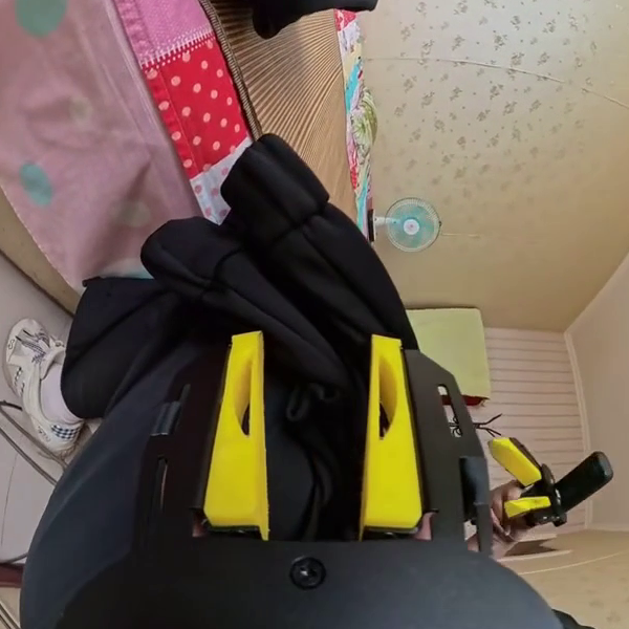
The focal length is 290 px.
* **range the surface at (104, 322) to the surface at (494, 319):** 357 cm
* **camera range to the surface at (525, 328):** 304 cm
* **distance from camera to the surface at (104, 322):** 38 cm
